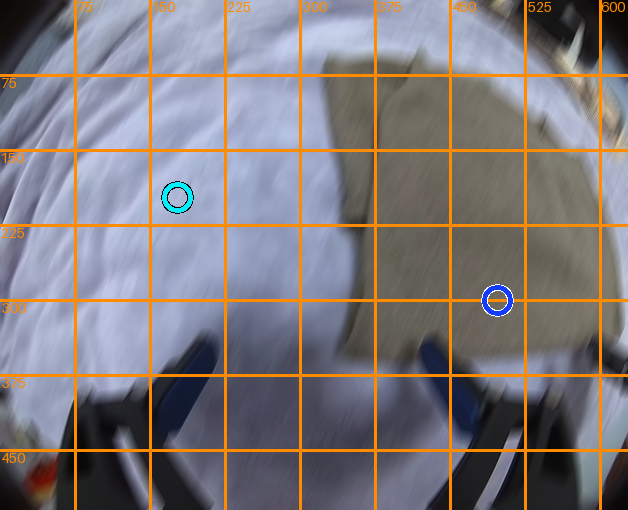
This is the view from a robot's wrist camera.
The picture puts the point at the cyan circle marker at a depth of 14.7cm.
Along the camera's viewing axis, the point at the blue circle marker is 13.4cm out.
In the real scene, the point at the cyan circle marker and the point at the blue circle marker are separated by 23.7cm, point to point.
